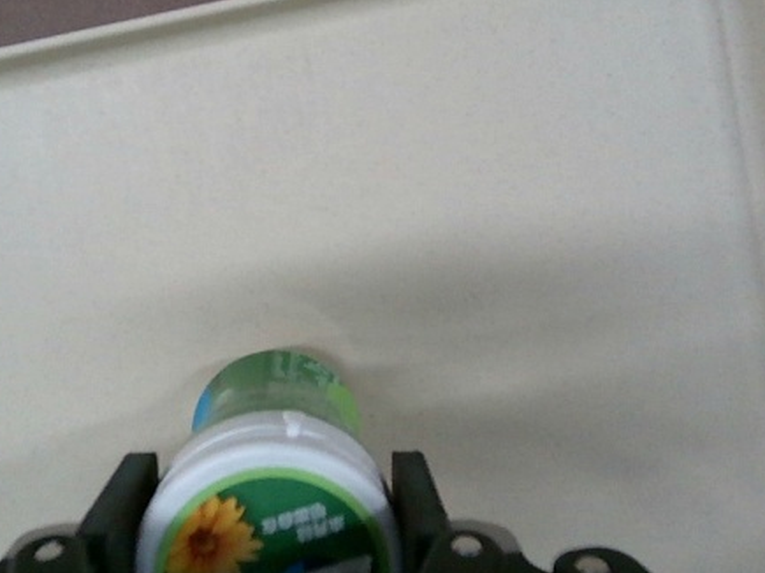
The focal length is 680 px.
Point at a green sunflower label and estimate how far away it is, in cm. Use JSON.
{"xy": [273, 559], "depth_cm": 13.4}
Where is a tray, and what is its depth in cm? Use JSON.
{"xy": [493, 176], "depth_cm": 22.4}
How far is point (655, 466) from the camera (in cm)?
23.3
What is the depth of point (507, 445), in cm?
23.0
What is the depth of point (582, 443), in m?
0.23
